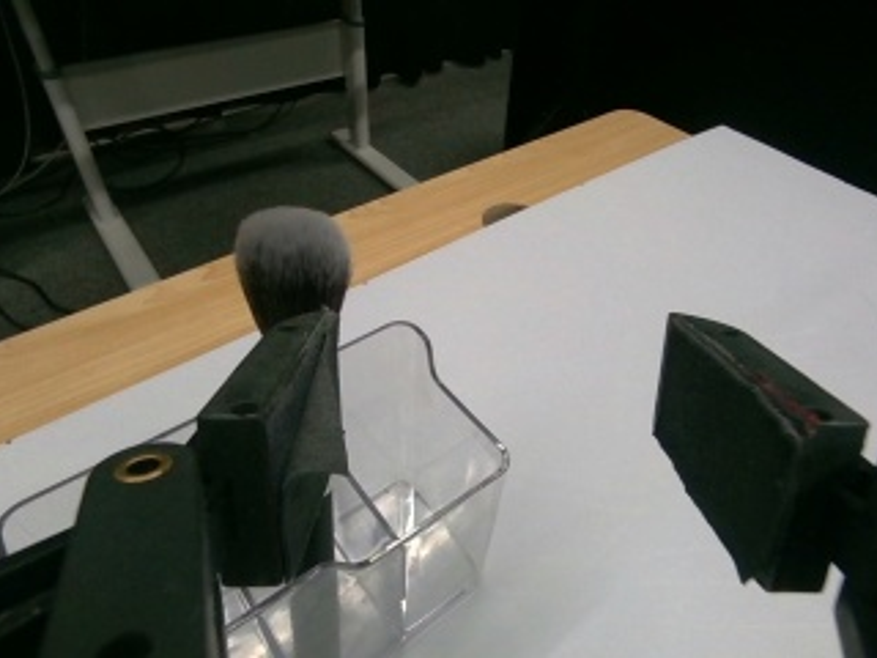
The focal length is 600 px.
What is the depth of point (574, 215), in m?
0.439
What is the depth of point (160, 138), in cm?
189.1
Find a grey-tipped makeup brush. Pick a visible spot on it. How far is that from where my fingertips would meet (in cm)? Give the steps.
Where the fingertips would meet: at (492, 368), depth ~ 11.4 cm
Grey-tipped makeup brush: at (291, 259), depth ~ 15.1 cm
Ahead = object depth - fingertip depth = 15.1 - 11.4 = 3.7 cm
Right of the fingertips ~ -4.8 cm
Down from the fingertips ~ -2.5 cm
Total distance = sqrt(ahead**2 + right**2 + down**2) = sqrt(3.7**2 + (-4.8)**2 + (-2.5)**2) = 6.6 cm
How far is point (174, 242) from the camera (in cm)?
150.3
